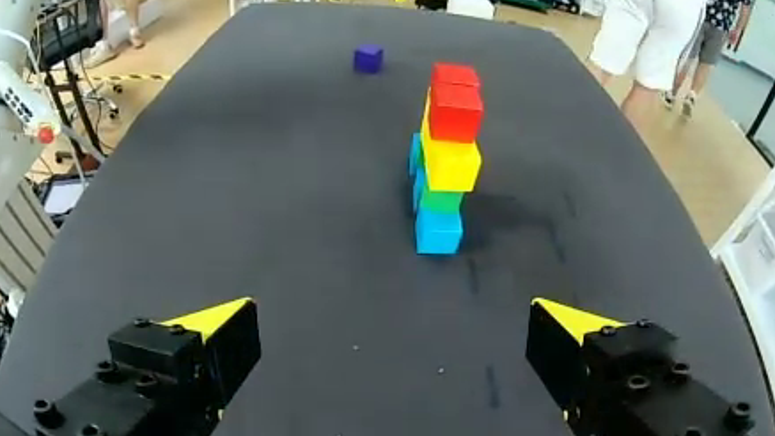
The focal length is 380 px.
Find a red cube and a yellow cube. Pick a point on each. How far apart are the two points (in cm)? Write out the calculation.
Red cube: at (456, 105), depth ≈ 23.9 cm
Yellow cube: at (453, 163), depth ≈ 25.0 cm
Gap across the image ≈ 3.8 cm
Depth gap = 25.0 - 23.9 = 1.1 cm
Straight-line distance = √(gap across the image² + depth gap²) = √(3.8² + 1.1²) = 4.0 cm
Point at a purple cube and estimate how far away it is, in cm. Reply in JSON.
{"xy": [369, 57], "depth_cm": 48.5}
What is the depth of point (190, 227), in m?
0.28
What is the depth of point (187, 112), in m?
0.39
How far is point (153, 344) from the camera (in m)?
0.06
